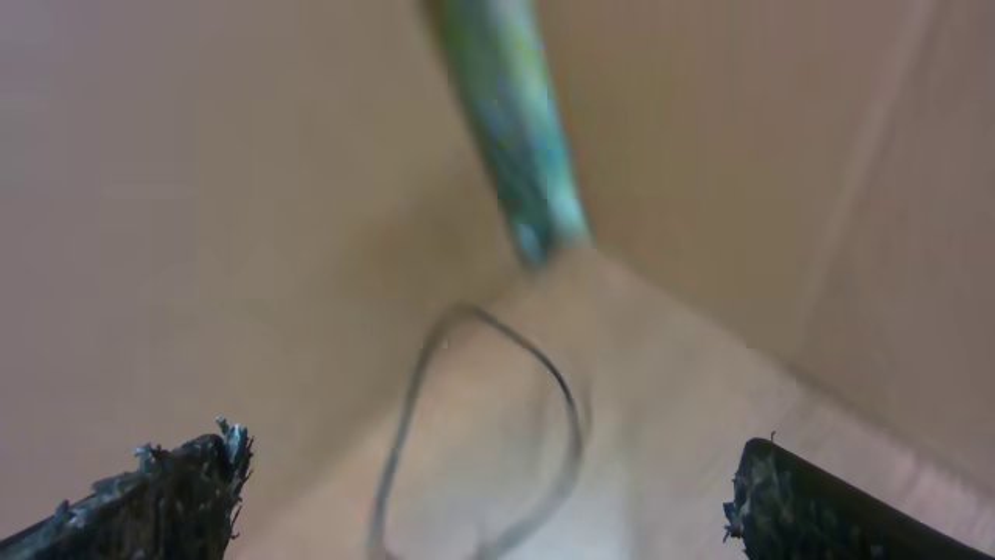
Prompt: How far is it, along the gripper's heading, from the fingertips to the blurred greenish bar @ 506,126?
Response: 0.341 m

